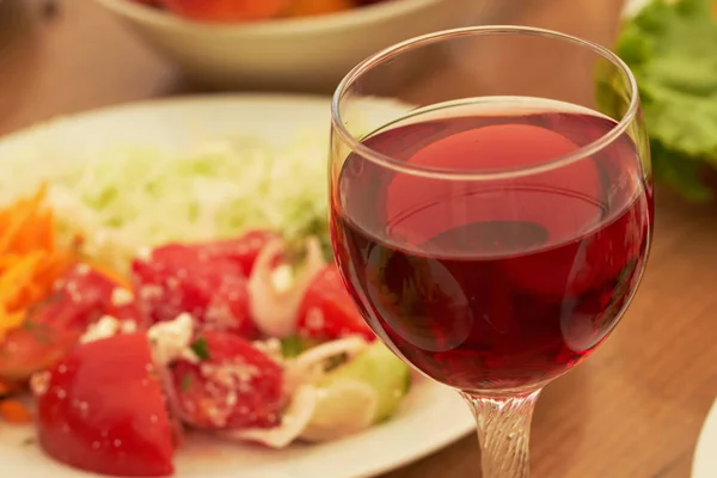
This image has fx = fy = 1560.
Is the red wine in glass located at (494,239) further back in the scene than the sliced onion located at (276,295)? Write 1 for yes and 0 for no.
0
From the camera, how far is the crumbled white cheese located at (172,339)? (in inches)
about 17.3 inches
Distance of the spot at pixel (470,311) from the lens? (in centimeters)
about 32.3 centimeters
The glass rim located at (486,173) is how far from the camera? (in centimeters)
about 31.1 centimeters
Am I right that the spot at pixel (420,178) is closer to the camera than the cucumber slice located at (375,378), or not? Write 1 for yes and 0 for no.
1
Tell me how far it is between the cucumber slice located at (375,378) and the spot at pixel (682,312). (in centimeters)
about 9.4 centimeters
